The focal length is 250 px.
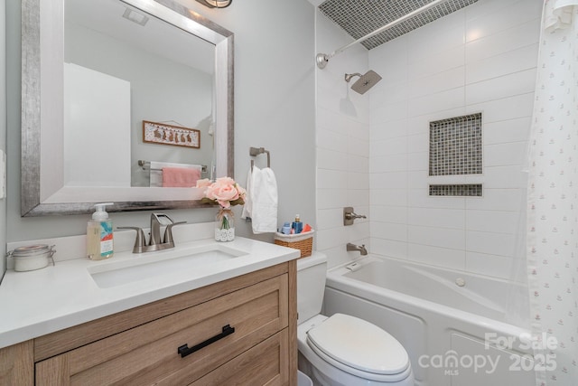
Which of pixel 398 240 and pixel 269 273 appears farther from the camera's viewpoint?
pixel 398 240

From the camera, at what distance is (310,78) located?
179 centimetres

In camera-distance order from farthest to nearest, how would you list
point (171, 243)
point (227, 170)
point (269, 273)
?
point (227, 170)
point (171, 243)
point (269, 273)

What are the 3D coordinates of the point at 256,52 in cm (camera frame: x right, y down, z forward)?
(-19, -82, 145)

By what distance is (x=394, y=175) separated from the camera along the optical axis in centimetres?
219

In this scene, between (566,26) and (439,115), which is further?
(439,115)

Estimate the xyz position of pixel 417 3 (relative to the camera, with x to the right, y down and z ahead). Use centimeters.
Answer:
(93, -137, 178)

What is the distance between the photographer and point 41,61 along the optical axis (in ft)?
2.65

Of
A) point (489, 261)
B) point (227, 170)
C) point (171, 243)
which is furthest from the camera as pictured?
point (489, 261)

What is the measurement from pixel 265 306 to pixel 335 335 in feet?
1.76

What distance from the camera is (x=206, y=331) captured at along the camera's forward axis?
67 cm

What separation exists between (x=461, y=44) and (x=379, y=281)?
197 centimetres

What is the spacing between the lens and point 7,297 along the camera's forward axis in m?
0.54

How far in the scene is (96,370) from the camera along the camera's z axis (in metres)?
0.51

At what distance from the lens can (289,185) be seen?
1.62m

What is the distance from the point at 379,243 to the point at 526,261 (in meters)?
1.24

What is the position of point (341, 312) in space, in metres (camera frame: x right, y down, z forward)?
(0.35, 0.78, 1.62)

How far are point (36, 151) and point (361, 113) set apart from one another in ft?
7.10

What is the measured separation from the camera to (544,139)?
105 cm

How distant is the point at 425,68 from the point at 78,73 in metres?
2.27

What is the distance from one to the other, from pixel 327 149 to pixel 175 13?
1225 millimetres

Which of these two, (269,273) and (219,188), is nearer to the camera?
(269,273)

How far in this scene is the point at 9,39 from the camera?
77 cm
